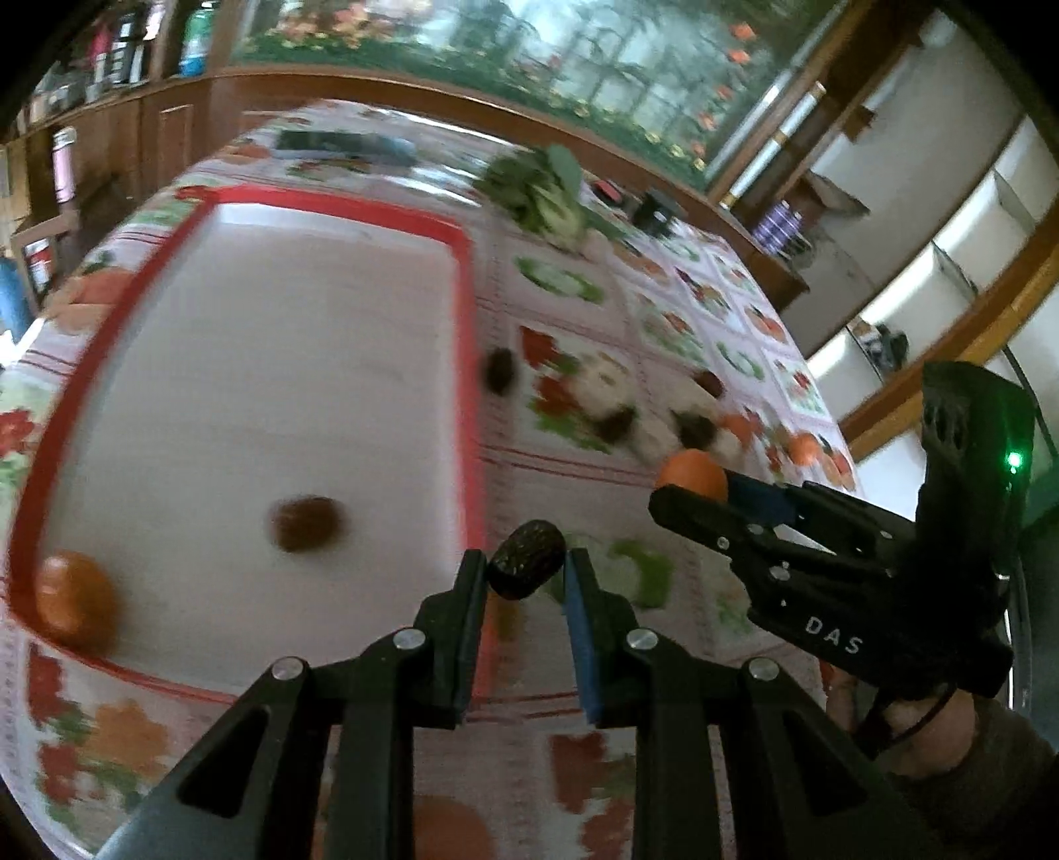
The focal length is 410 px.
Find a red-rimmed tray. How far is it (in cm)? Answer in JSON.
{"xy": [467, 372], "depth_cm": 18.9}
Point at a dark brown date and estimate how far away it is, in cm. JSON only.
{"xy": [527, 559], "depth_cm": 11.7}
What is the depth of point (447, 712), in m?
0.063
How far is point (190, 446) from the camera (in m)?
0.136
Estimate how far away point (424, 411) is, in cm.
20.0
